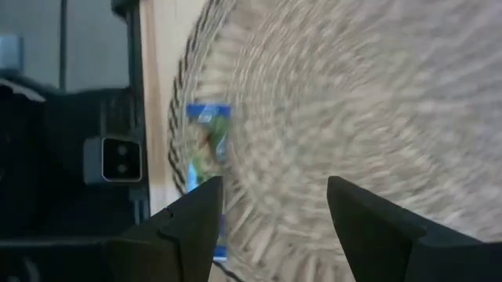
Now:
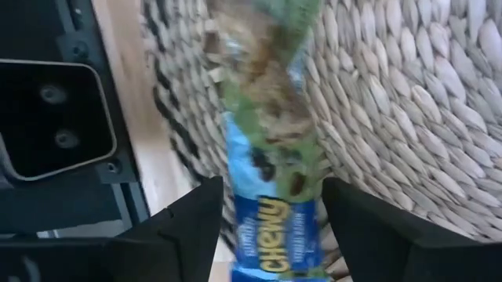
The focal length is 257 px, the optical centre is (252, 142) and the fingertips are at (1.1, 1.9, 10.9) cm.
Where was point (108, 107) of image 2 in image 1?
[142, 160]
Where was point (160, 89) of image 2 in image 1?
[171, 154]
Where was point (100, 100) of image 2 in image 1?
[139, 156]
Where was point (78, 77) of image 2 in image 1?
[132, 145]
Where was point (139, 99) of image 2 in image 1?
[157, 160]
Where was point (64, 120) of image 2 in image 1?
[123, 160]
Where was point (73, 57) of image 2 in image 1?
[132, 139]
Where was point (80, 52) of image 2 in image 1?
[135, 136]
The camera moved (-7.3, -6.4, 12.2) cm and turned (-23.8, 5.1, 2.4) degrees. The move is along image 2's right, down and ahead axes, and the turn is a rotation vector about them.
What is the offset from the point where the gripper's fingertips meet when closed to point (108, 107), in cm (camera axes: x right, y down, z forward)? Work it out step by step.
Match in image 1: (142, 160)
Lens distortion: too large to triangulate
Depth ≈ 10.7 cm
Right of the camera = (x - centre x) · depth / focal length = (108 - 252) · 10.7 / 257 = -6.0 cm
Down from the camera = (y - centre y) · depth / focal length = (107 - 142) · 10.7 / 257 = -1.5 cm
From the fingertips = (right, down, depth) - fingertips = (-6.0, -1.5, 10.7) - (1.1, 1.9, 10.9) = (-7.1, -3.4, -0.2) cm
Between the fingers? no
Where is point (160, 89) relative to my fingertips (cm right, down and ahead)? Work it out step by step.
Match in image 1: (171, 154)
Lens distortion: too large to triangulate
Depth ≈ 10.4 cm
Right of the camera = (x - centre x) · depth / focal length = (160 - 252) · 10.4 / 257 = -3.7 cm
Down from the camera = (y - centre y) · depth / focal length = (89 - 142) · 10.4 / 257 = -2.1 cm
From the fingertips = (right, down, depth) - fingertips = (-3.7, -2.1, 10.4) - (1.1, 1.9, 10.9) = (-4.8, -4.0, -0.5) cm
Between the fingers? no
